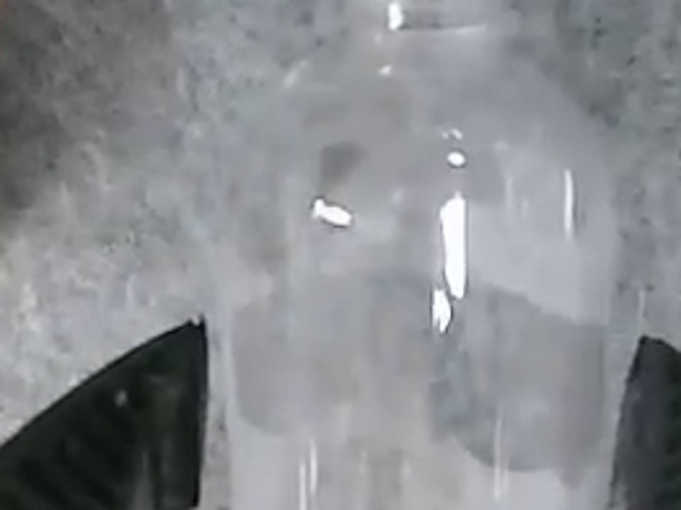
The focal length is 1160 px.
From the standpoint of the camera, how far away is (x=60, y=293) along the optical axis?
0.496 feet

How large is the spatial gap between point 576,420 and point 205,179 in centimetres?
5.5

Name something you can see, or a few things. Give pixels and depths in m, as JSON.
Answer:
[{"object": "uncapped bottle", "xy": [415, 133], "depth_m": 0.130}]

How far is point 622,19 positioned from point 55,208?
0.074 meters

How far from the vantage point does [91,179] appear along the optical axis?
0.477 ft

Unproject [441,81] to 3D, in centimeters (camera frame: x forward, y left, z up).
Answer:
(13.3, -1.2, 2.0)

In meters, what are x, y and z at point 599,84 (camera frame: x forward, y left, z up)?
(0.141, -0.032, 0.021)

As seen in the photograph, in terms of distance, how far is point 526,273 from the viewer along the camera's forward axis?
136 millimetres

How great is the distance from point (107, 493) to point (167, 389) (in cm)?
1.6

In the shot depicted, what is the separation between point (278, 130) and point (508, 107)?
1.08 inches

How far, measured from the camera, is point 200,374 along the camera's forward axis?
4.98 inches

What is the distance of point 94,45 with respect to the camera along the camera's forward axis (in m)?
0.139

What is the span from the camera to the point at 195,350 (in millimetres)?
127

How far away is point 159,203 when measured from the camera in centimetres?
14.7

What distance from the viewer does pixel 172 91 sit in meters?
0.141

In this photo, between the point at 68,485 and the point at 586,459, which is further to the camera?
the point at 586,459

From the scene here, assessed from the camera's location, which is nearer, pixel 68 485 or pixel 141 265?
pixel 68 485
